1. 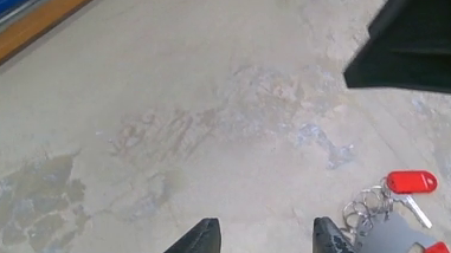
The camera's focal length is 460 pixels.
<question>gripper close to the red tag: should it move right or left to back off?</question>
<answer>Left</answer>
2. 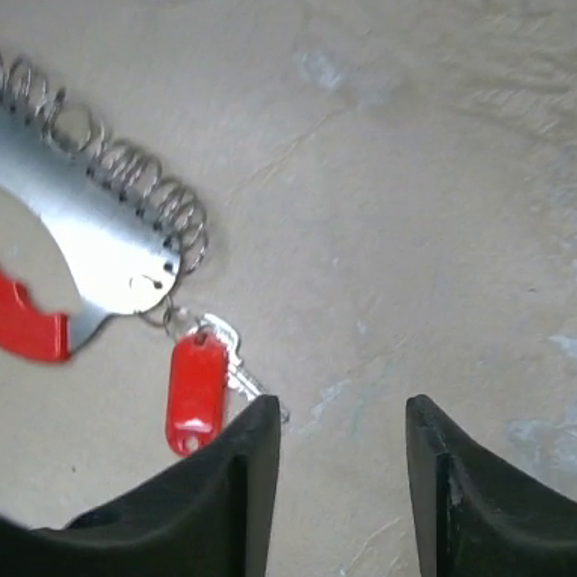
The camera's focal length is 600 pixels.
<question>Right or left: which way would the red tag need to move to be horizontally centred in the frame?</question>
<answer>Right</answer>
